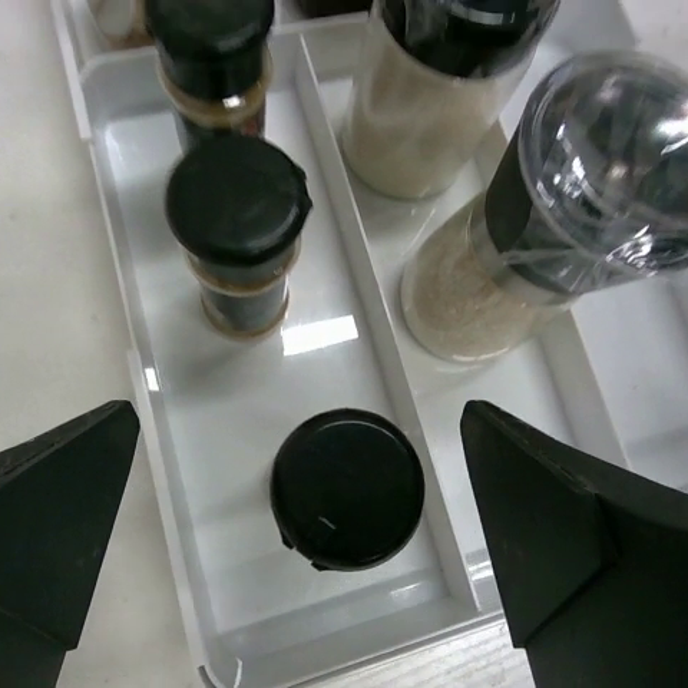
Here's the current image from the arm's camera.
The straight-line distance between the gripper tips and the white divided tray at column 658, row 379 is 0.216 metres.
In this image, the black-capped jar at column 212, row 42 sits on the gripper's left.
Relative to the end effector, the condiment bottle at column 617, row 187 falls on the right.
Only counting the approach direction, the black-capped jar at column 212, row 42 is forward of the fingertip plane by 0.095 metres.
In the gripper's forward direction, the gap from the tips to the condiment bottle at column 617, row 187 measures 0.038 metres.
